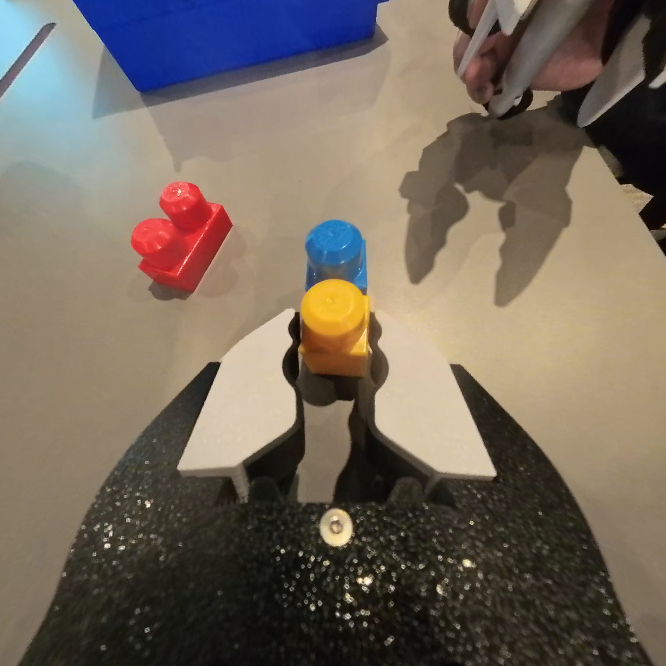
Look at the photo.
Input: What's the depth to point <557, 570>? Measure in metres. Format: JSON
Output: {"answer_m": 0.048}
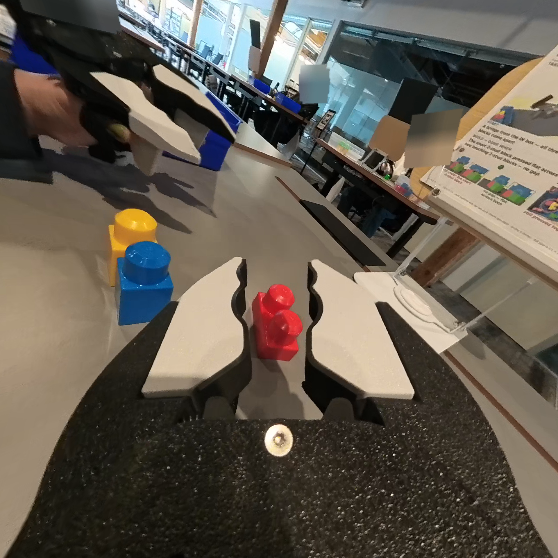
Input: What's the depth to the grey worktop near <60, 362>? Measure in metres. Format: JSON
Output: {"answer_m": 0.137}
